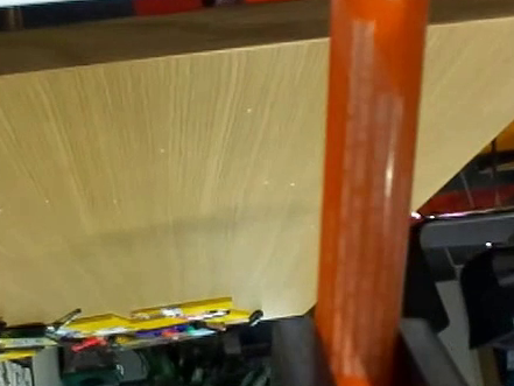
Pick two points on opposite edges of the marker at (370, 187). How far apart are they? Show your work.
Physical size ≈ 1.5 cm
Edge pixels: (323, 184), (411, 190)
Size in the image = √((411 − 323)² + (190 − 184)²) = 88 px
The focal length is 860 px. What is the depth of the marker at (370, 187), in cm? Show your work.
Depth = focal length × physical size ÷ size in the image = 860 × 1.5 ÷ 88 = 14.7 cm
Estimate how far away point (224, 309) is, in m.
1.732
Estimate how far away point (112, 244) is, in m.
1.019
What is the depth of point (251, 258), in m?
1.243
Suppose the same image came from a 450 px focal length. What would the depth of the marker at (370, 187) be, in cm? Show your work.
Depth = focal length × physical size ÷ size in the image = 450 × 1.5 ÷ 88 = 7.7 cm
